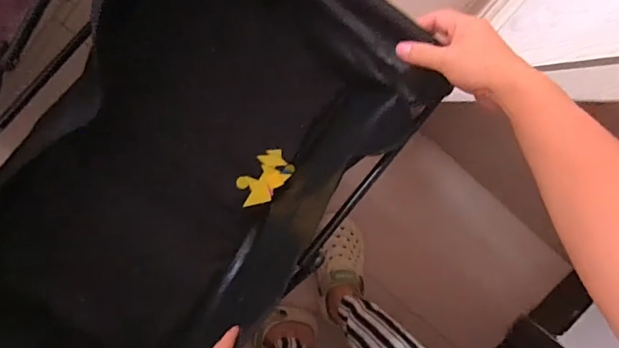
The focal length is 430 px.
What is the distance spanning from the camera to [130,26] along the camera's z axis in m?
0.59

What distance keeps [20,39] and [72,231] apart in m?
0.28

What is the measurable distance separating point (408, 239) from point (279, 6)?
1.976ft

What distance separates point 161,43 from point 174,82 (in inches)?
2.43

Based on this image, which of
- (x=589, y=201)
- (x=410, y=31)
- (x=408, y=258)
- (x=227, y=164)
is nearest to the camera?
(x=589, y=201)

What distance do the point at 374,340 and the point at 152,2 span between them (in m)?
0.63

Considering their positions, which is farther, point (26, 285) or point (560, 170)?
point (26, 285)

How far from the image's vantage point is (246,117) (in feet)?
2.35

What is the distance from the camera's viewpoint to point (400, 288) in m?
1.03

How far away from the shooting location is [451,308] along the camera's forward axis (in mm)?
1038

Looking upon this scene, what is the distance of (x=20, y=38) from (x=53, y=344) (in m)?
0.42

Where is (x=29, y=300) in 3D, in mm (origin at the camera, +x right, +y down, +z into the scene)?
(-406, 183, 578)

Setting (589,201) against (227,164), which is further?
(227,164)

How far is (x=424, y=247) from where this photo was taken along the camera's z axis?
1017 millimetres

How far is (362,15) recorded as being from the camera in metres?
0.45

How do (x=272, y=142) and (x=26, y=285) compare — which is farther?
(x=272, y=142)

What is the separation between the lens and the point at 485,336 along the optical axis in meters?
1.05

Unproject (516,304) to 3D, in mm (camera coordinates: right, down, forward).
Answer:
(461, 295, 1026)

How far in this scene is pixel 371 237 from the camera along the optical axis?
1001 millimetres

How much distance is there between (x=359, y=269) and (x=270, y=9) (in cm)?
54.0

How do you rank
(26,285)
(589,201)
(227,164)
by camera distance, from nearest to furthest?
(589,201)
(26,285)
(227,164)

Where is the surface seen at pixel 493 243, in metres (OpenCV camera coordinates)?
(0.405, 0.155, 1.006)

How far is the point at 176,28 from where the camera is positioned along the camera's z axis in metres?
0.63
